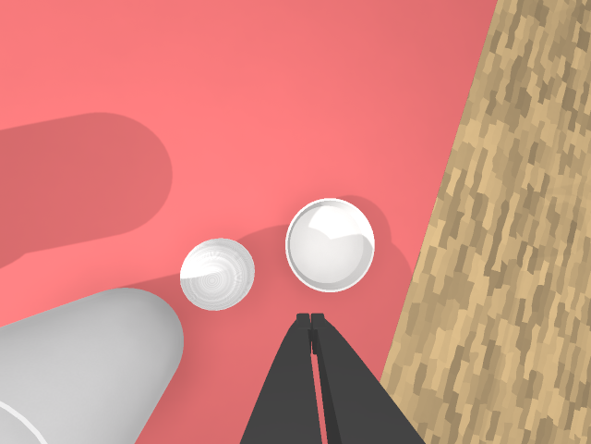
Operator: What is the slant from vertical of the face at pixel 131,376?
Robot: 0 deg
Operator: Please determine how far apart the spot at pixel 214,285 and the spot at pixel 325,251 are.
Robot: 11.2 cm
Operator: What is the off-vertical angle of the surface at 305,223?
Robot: 90 deg
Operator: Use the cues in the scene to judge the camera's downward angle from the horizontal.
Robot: 79 deg
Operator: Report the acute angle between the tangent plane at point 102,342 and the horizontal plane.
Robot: 90 deg
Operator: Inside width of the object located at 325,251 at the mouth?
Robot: 8.7 cm
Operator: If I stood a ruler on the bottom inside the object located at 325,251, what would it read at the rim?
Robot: 1.1 cm
